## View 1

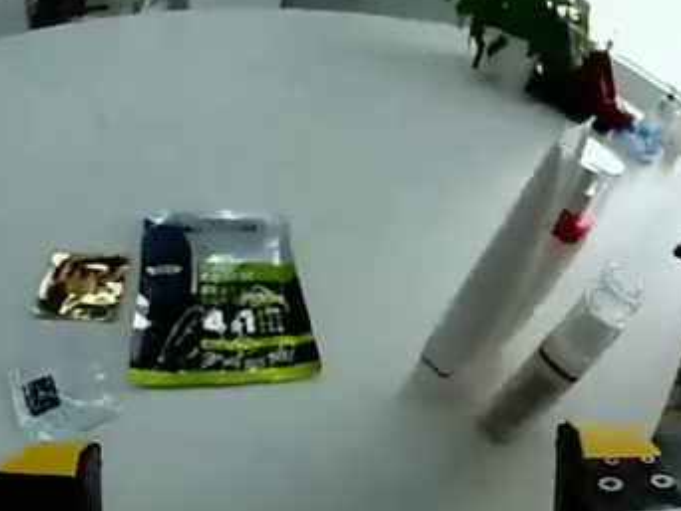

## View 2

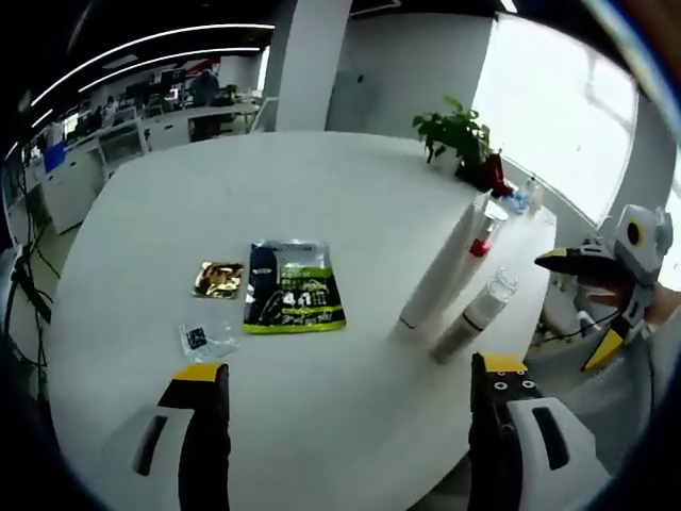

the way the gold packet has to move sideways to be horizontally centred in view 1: right.
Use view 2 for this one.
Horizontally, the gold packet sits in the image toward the left.
